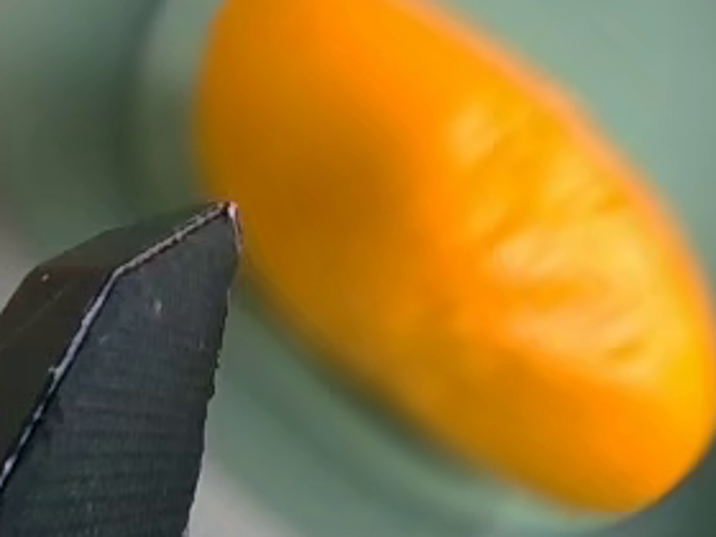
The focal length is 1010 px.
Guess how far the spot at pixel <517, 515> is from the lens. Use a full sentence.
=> The estimated depth of the spot at pixel <517, 515> from the camera is 194 mm.
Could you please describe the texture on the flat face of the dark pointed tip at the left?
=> Fine parallel ridges
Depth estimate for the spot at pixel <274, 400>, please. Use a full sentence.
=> Measured from the camera, the spot at pixel <274, 400> is 179 mm away.
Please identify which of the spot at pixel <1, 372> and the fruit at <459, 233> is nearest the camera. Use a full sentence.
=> In the depth comparison of the spot at pixel <1, 372> and the fruit at <459, 233>, the closer one is the spot at pixel <1, 372>.
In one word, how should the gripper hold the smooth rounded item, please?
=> Gently
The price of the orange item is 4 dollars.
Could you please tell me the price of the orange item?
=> The orange item costs 4 dollars.
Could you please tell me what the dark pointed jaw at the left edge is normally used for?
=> Gripping or picking up objects
